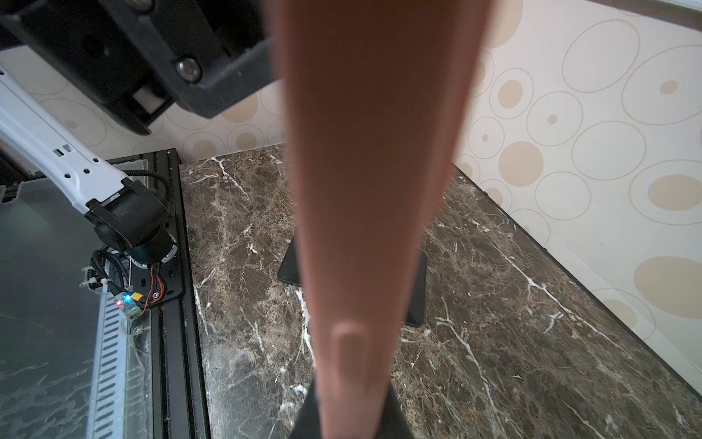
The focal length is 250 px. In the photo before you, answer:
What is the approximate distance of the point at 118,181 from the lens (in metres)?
0.347

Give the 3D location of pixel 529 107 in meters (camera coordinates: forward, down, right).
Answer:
(0.561, -0.234, 0.409)

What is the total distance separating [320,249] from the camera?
0.112 feet

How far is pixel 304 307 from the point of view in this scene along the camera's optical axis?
429 mm

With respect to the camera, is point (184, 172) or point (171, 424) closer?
point (171, 424)

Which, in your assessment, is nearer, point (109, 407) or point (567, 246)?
point (109, 407)

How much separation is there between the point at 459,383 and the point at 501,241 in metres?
0.323

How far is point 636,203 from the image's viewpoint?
450 millimetres

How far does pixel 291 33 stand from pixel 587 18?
26.49 inches

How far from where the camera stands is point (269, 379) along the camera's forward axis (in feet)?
1.179

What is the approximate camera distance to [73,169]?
0.312 meters

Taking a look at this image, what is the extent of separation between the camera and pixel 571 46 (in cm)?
47.1

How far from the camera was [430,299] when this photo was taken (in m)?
0.466

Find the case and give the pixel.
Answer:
[364, 190]

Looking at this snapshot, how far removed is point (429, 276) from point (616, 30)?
50.7 centimetres

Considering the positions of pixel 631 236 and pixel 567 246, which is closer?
pixel 631 236

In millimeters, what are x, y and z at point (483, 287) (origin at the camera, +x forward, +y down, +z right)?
(494, 133, 267)

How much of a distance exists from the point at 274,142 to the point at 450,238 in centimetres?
57.2
